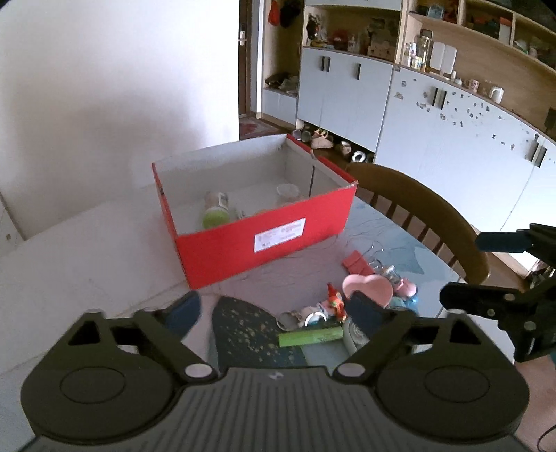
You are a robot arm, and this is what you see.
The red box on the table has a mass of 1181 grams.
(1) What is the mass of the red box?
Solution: 1181 grams
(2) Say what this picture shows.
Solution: A black gripper is held over a pale table with an open red box and an assortment of small objects on it.
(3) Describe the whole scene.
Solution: A pale table holds an open red box with a white inside, and a cluster of small colourful items sits nearer the camera. Black gripper parts fill the bottom of the view. White cupboards and open shelves stand in the background, with a curved brown wooden piece beside the table.
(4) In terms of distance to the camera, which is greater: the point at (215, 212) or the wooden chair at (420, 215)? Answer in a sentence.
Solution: Of the point at (215, 212) and the wooden chair at (420, 215), the more distant from the viewpoint is the wooden chair.
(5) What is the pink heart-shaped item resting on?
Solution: It is on the table among a group of other small items.
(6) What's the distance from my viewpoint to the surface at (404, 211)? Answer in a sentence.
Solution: The surface at (404, 211) has a depth from the camera of 59.6 centimetres.
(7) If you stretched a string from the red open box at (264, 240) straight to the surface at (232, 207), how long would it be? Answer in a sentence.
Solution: The real-world distance between the red open box at (264, 240) and the surface at (232, 207) is approximately 15.7 centimetres.
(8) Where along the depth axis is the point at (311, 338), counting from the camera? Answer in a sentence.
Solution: The camera is separated from the point at (311, 338) by 28.0 centimetres.
